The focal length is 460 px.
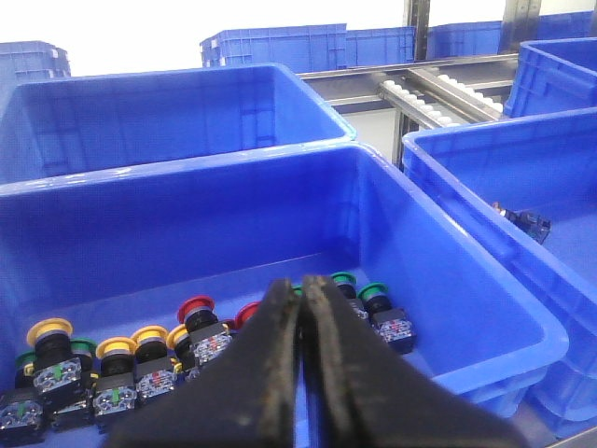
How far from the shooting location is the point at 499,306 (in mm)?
356

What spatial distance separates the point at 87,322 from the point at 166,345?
10.9 cm

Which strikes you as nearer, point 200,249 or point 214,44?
point 200,249

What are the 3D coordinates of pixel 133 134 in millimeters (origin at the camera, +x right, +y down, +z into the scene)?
(-275, -114, 764)

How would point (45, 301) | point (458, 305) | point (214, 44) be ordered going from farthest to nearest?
point (214, 44)
point (45, 301)
point (458, 305)

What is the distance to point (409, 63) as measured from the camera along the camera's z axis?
51.84 inches

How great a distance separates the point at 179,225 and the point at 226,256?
0.077 metres

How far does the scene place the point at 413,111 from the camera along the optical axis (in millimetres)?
1130

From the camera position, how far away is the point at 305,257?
607 mm

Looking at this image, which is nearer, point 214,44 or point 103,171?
point 103,171

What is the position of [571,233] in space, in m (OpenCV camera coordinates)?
(0.394, 0.044, 0.669)

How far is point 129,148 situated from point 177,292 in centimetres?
33.3

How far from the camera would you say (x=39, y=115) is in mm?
702

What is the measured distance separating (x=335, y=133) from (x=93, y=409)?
15.89 inches

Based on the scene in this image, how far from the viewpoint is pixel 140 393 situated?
407 millimetres

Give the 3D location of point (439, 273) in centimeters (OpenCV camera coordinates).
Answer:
(13.0, 6.5, 42.5)

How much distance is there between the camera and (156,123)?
2.519ft

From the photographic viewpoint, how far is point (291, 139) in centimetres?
75.9

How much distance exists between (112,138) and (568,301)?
0.677m

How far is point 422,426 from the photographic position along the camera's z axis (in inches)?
2.27

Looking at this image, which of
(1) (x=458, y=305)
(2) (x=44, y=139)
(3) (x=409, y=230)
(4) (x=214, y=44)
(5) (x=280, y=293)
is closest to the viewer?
(5) (x=280, y=293)

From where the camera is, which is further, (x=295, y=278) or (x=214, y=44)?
(x=214, y=44)

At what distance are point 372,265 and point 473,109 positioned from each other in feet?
2.141
